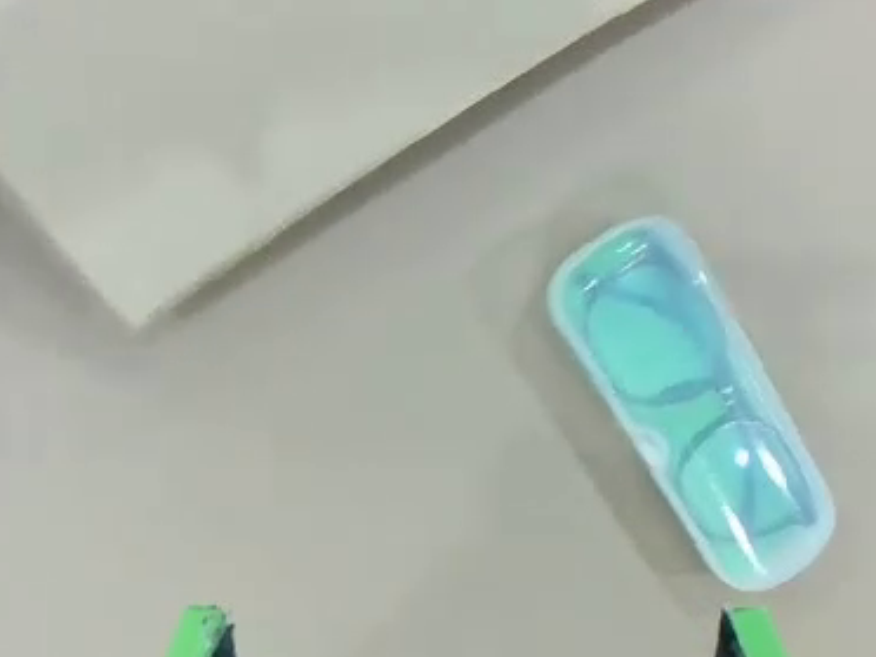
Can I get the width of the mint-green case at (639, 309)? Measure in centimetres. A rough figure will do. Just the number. 6
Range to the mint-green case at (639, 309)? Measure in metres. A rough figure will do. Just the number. 0.32
